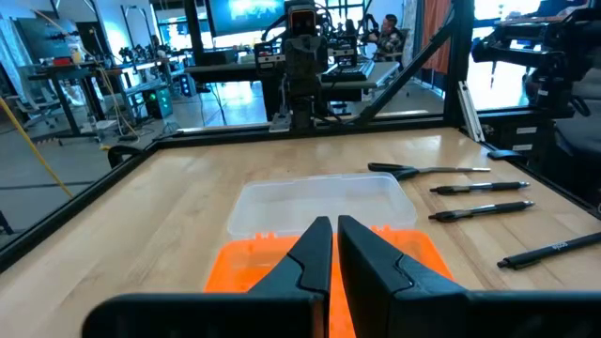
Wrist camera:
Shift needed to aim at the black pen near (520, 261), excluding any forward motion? 21.2 cm right, 13.6 cm down
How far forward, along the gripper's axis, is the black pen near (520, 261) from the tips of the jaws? around 16.3 cm
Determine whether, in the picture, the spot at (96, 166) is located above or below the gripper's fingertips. above
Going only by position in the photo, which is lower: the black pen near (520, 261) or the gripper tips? the black pen near (520, 261)
